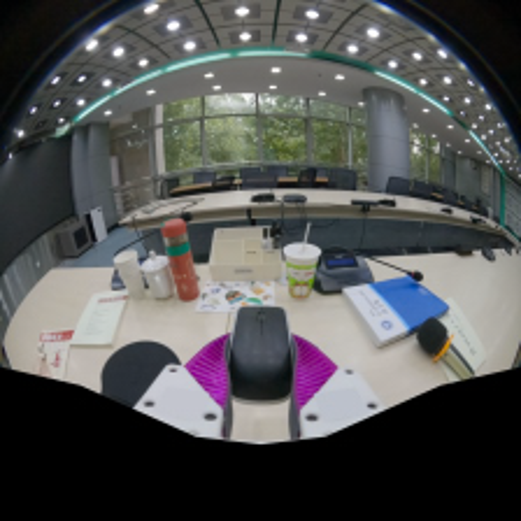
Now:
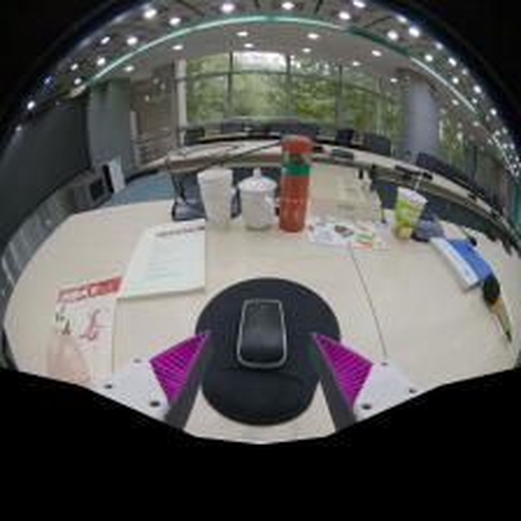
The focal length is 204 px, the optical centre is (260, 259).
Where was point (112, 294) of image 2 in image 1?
[68, 341]
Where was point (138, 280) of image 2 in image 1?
[81, 334]
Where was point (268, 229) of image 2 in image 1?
[169, 298]
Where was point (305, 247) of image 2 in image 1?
[190, 315]
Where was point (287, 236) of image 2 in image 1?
[180, 305]
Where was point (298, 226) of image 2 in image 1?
[191, 296]
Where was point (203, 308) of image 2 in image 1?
[107, 358]
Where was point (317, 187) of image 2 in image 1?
[218, 254]
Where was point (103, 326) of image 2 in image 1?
[62, 360]
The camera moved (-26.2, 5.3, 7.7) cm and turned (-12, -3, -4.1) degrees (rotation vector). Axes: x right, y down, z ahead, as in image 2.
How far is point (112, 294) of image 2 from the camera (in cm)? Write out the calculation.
Match in image 1: (68, 341)
Lens distortion: too large to triangulate
Depth by eye ≈ 32.4 cm
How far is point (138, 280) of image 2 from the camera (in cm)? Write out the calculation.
Match in image 1: (81, 334)
Lens distortion: too large to triangulate
Depth by eye ≈ 34.9 cm
